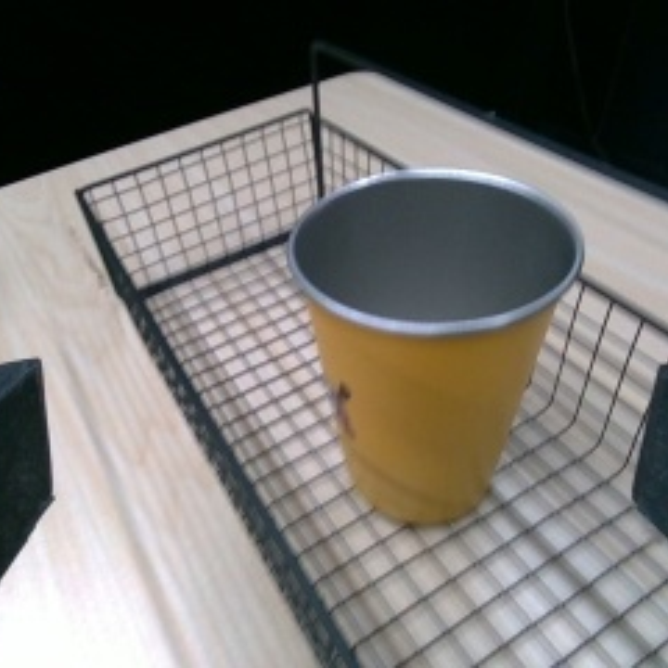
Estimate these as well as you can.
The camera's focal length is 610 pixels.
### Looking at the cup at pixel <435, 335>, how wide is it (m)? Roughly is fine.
0.07 m

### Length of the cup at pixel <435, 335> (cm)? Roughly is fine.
11 cm

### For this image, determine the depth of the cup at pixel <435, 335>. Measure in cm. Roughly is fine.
15 cm

